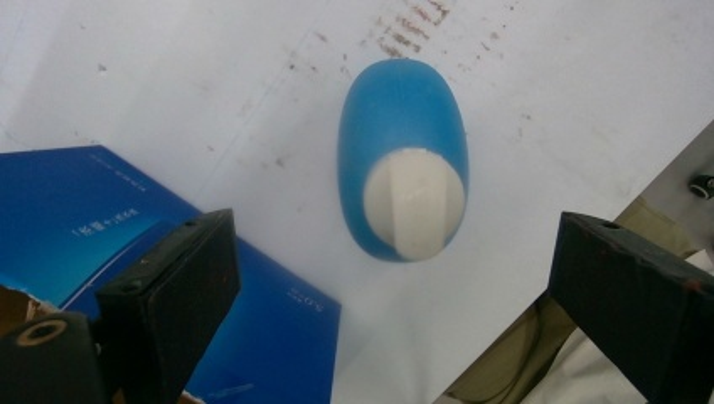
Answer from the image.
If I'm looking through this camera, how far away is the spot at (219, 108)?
Roughly 29.5 centimeters

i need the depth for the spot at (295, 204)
Roughly 31.5 centimeters

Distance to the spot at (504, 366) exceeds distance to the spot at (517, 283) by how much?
Roughly 14.2 centimeters

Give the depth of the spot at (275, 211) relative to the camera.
Roughly 31.6 centimeters

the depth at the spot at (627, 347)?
Roughly 7.3 centimeters

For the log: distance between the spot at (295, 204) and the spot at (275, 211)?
Roughly 1.9 centimeters

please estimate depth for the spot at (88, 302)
Roughly 17.1 centimeters

